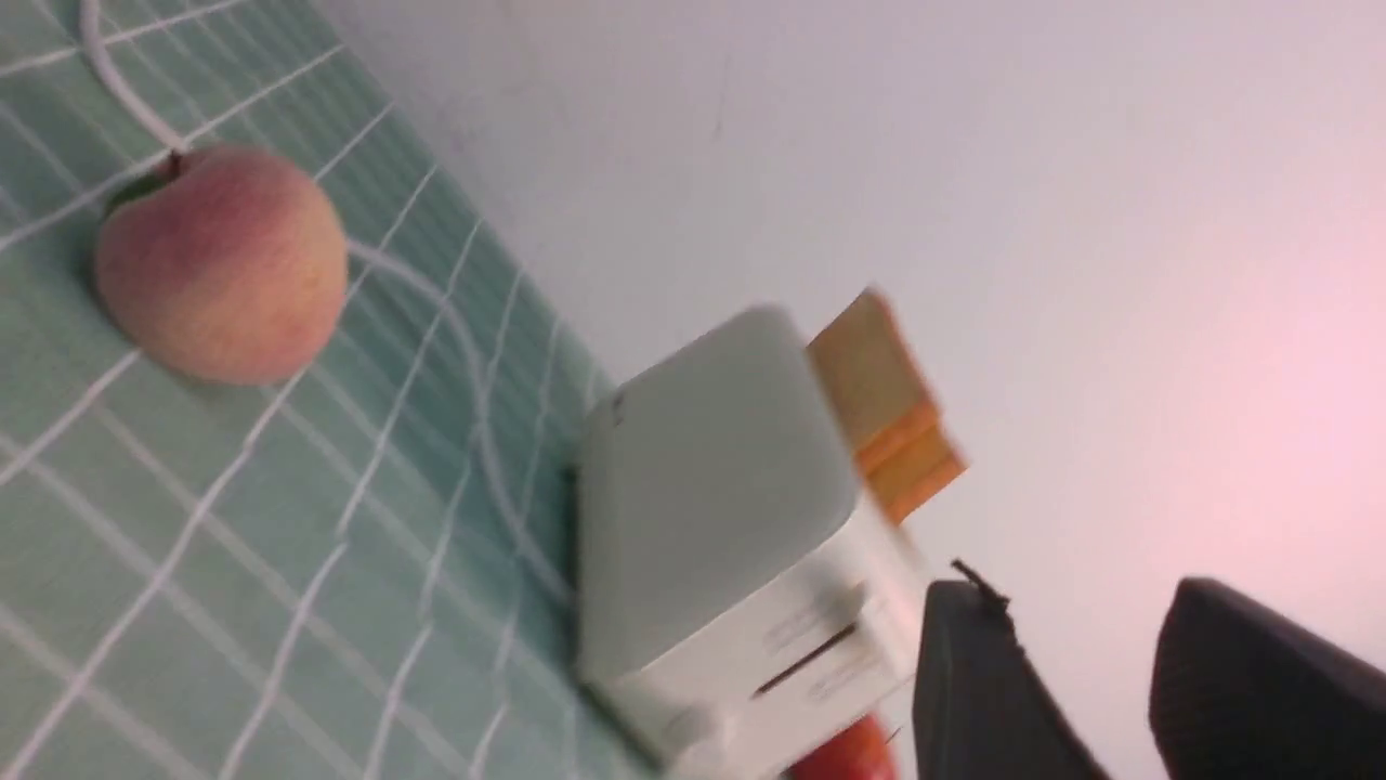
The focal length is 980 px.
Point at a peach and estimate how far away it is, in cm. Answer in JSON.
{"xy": [223, 265], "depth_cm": 30.1}
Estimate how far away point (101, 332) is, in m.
0.312
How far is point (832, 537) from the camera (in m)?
0.439
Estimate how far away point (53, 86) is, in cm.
35.8
